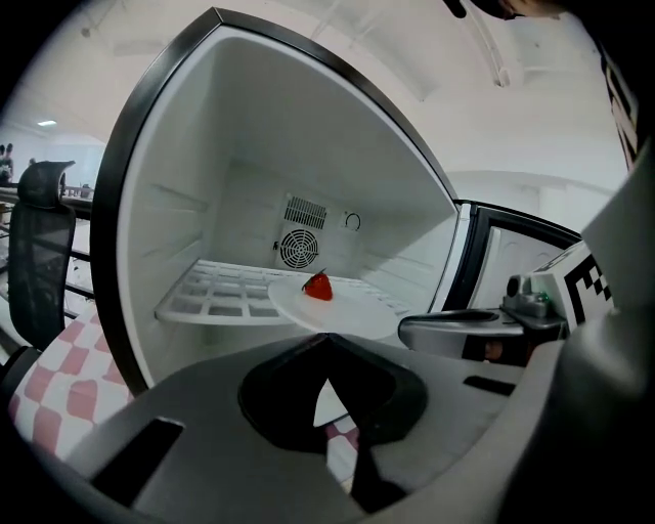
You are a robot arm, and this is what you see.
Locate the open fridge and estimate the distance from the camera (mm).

(256, 154), 188 millimetres

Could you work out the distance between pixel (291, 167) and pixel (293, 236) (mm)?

~125 millimetres

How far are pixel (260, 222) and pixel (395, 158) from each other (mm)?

~231 millimetres

